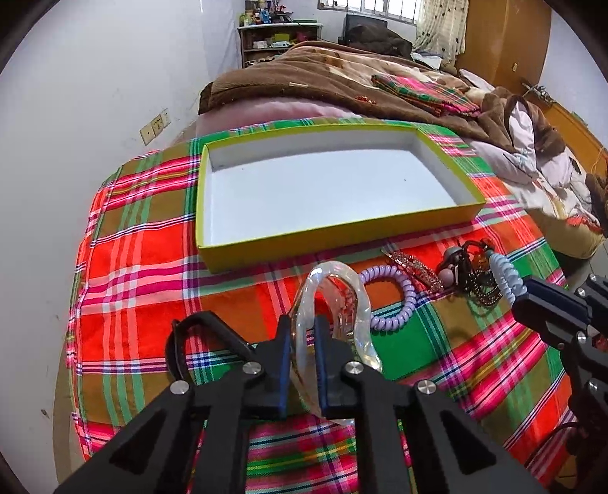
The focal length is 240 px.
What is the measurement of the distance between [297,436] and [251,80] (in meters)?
0.568

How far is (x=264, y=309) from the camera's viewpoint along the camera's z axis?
159 millimetres

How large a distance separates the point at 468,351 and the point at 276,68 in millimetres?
629

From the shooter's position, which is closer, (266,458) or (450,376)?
(266,458)

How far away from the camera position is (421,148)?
0.911 ft

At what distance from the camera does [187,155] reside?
0.883 feet

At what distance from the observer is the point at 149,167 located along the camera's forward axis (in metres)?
0.259

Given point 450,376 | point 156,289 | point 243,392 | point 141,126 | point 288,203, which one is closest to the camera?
point 243,392

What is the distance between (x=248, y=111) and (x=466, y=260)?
449 mm

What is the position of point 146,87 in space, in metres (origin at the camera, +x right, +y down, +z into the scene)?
(-0.728, -0.766, 0.738)

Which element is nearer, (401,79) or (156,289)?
(156,289)

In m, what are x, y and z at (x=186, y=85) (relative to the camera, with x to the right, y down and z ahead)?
(-0.691, -0.980, 1.043)

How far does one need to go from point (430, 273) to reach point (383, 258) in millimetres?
42

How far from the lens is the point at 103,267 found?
0.167 meters

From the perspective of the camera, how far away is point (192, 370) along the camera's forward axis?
13.1cm

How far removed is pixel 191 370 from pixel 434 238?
23.1cm

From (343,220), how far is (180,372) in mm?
175

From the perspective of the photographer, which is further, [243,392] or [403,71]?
[403,71]

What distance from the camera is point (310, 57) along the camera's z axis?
0.616m

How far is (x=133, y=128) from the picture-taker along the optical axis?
74.9cm

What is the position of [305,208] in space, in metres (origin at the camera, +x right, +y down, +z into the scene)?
(0.001, -0.035, 0.214)

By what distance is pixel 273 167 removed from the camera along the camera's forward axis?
0.250 m

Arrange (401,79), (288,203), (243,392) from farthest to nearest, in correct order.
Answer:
(401,79)
(288,203)
(243,392)
